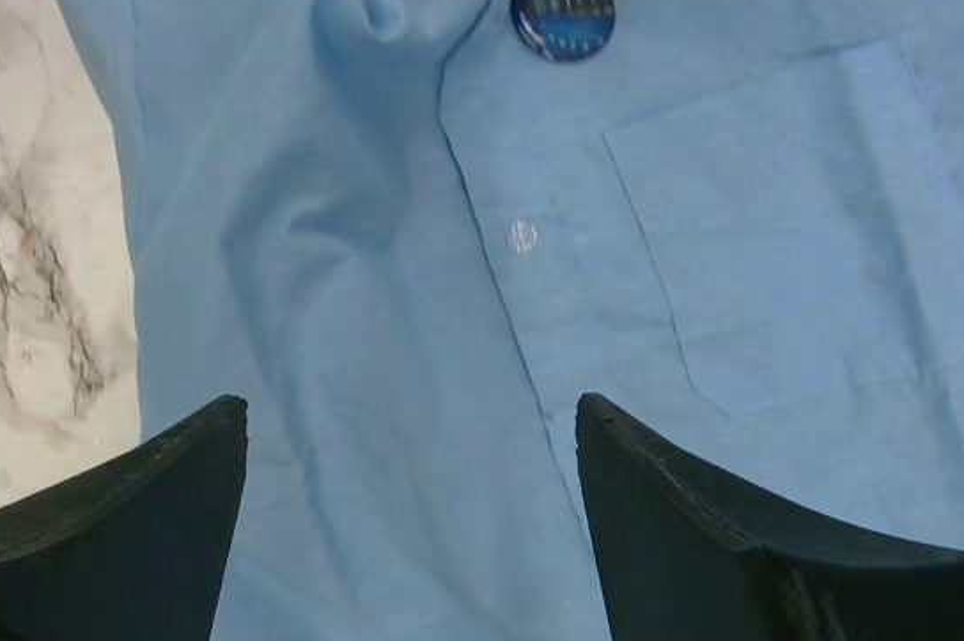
Input: What depth would a depth sensor at the camera report for the chest pocket in cm? A rough figure will do.
Output: 27
Input: Suppose you drive the end effector forward by 25 centimetres. Would you still come up short of the brooch?
Output: no
Input: Relative to my fingertips, how far to the side is the brooch in cm? A rough figure will do.
Output: right 6
Input: Which way should I jog the tool to line it up with the chest pocket, left or right?
Output: right
